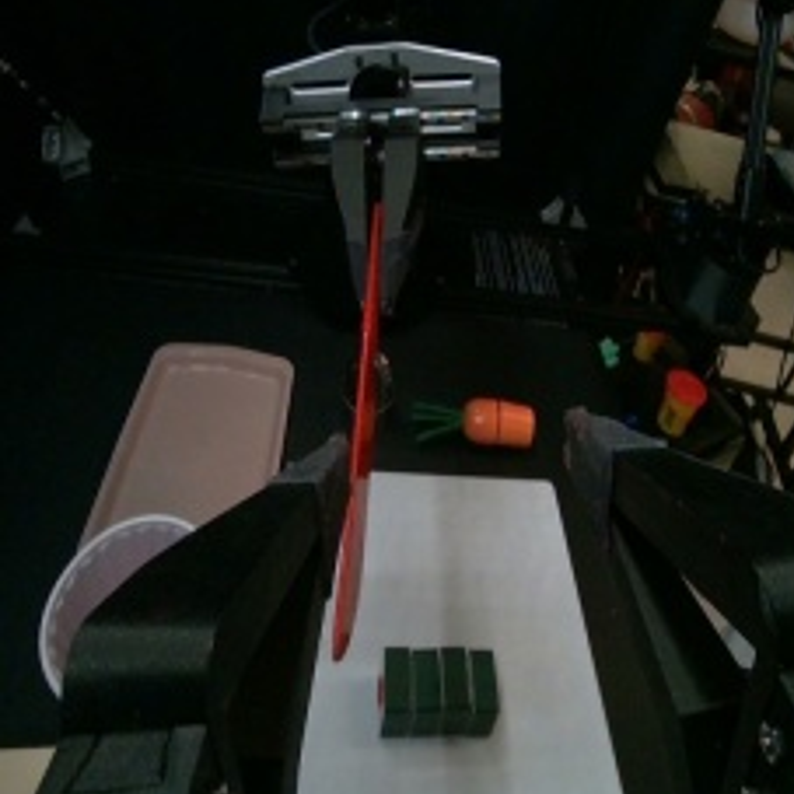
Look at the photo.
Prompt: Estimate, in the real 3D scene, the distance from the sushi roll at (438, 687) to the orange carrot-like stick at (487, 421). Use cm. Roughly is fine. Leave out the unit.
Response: 22

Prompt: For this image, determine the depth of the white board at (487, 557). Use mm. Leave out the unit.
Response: 515

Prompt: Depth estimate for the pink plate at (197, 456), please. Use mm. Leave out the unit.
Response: 509

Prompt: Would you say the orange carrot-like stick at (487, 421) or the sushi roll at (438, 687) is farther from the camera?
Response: orange carrot-like stick

